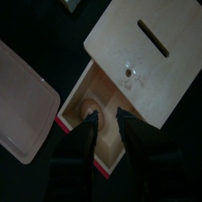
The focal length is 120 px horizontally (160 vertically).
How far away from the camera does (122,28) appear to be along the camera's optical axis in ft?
0.622

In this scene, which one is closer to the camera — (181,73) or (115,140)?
(181,73)

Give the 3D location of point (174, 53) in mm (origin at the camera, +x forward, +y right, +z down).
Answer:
(186, 110, -54)

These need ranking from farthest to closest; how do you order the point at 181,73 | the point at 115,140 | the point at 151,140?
the point at 115,140
the point at 181,73
the point at 151,140

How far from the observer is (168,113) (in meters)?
0.184

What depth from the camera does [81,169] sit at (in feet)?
0.231

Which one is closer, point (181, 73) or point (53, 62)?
point (181, 73)

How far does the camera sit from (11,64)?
31.2 cm

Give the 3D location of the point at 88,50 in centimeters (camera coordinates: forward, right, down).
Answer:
(19.3, -2.0, -5.9)

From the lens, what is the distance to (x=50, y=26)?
31.3cm

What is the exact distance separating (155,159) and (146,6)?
7.13 inches

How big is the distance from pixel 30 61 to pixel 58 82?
85 mm

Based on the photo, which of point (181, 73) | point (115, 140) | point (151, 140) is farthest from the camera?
point (115, 140)

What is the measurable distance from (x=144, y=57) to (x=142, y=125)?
11.5cm

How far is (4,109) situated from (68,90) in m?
0.169

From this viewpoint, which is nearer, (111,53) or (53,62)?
(111,53)

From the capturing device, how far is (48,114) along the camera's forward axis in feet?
0.994

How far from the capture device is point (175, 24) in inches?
7.36

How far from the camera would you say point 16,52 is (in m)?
0.314

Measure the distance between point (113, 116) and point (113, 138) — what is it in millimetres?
39

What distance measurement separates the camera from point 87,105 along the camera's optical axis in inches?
10.20

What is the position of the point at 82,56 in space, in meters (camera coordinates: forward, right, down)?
(0.307, -0.048, -0.082)

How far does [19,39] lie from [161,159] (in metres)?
0.374
